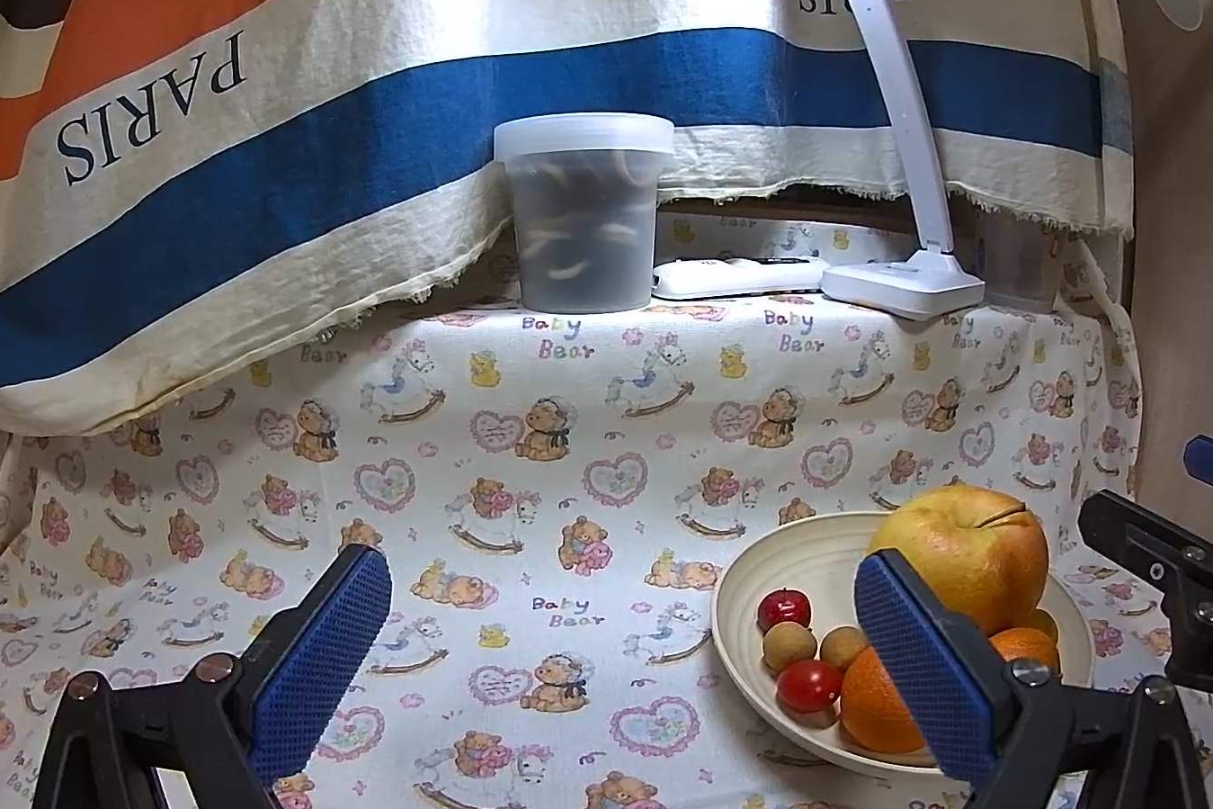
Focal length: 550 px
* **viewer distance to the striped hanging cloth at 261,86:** 20 centimetres
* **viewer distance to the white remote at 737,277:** 34 centimetres
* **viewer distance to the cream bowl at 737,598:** 26 centimetres
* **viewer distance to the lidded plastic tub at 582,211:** 28 centimetres
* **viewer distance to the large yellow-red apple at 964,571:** 18 centimetres
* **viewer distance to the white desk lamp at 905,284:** 30 centimetres
